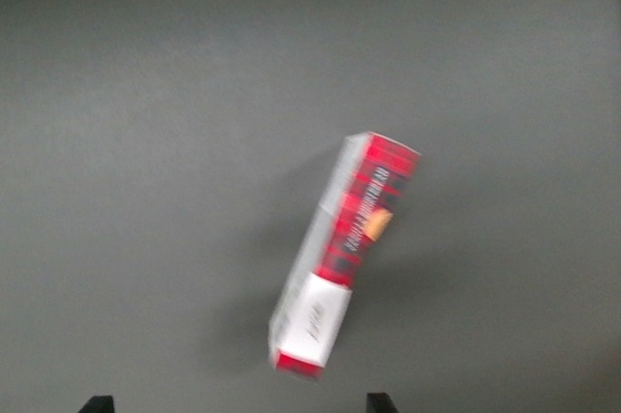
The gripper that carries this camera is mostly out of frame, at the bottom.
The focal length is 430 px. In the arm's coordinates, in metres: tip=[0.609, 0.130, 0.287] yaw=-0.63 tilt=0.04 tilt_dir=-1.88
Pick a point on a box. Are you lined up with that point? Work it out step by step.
Box: pixel (344, 259)
Going straight down, the gripper lands at: (252, 252)
Error right in the picture ≈ 0.076 m
Error up in the picture ≈ 0.012 m
Picture right, in the arm's axes = (cos(yaw), sin(yaw)) = (cos(-0.63), sin(-0.63)) = (0.808, -0.589)
Picture up, in the arm's axes = (-sin(yaw), cos(yaw)) = (0.589, 0.808)
Move = error right * picture right + error up * picture up = 0.076 * (0.808, -0.589) + 0.012 * (0.589, 0.808) = (0.068, -0.035) m
Goal = tip + move = (0.609, 0.130) + (0.068, -0.035) = (0.677, 0.095) m
Distance to move = sqrt(0.068^2 + (-0.035)^2) = 0.076 m
Lined up (within 0.02 m)? 0.076 >= 0.02, so no
